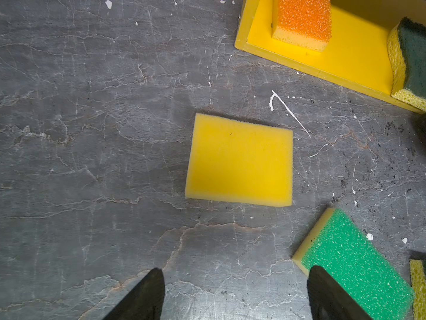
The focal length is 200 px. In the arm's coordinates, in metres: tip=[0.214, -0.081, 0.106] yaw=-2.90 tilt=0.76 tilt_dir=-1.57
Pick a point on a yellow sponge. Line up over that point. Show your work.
Yellow sponge: at (239, 160)
Going straight down, the gripper lands at: (212, 256)
Offset right in the picture ≈ 0.020 m
Offset up in the picture ≈ 0.080 m
Picture right, in the arm's axes = (cos(yaw), sin(yaw)) = (cos(-2.90), sin(-2.90)) = (-0.971, -0.239)
Picture up, in the arm's axes = (-sin(yaw), cos(yaw)) = (0.239, -0.971)
Move = offset right × picture right + offset up × picture up = 0.020 × (-0.971, -0.239) + 0.080 × (0.239, -0.971) = (0.000, -0.082) m
New position = tip + move = (0.214, -0.081) + (0.000, -0.082) = (0.214, -0.163) m
Distance to move = √(0.000² + (-0.082)²) = 0.082 m
Lined up before the move (within 0.02 m)? 0.082 ≥ 0.02, so no
